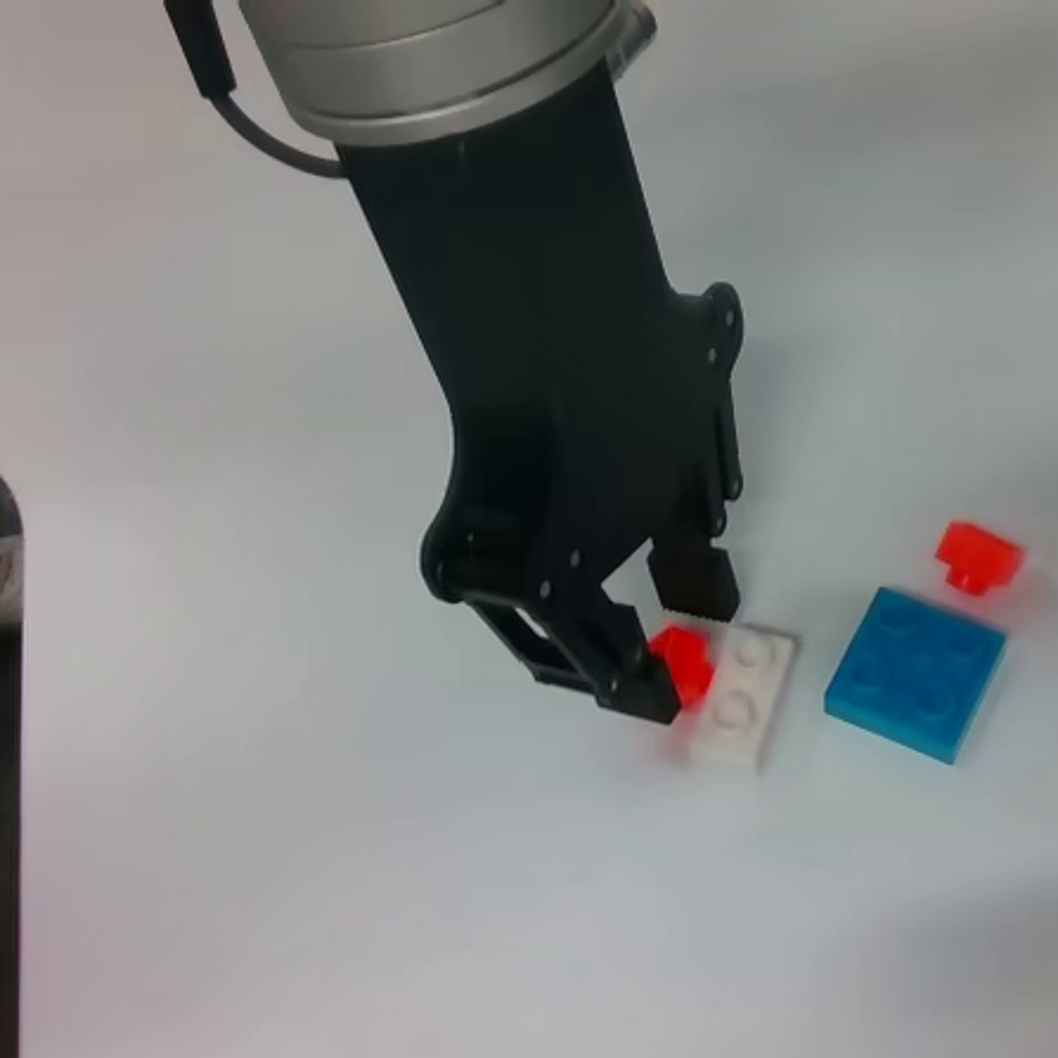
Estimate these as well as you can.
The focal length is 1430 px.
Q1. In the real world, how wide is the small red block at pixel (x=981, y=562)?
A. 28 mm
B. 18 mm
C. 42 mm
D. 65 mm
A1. B

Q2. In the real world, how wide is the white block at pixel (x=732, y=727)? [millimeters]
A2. 16 mm

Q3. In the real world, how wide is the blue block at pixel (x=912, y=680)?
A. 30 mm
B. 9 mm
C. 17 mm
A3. A

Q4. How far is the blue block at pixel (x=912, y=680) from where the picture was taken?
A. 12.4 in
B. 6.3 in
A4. A

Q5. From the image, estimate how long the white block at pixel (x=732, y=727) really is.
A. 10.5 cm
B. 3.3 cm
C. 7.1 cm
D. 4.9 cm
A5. B

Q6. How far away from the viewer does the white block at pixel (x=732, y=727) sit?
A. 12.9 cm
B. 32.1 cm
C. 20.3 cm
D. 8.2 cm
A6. B

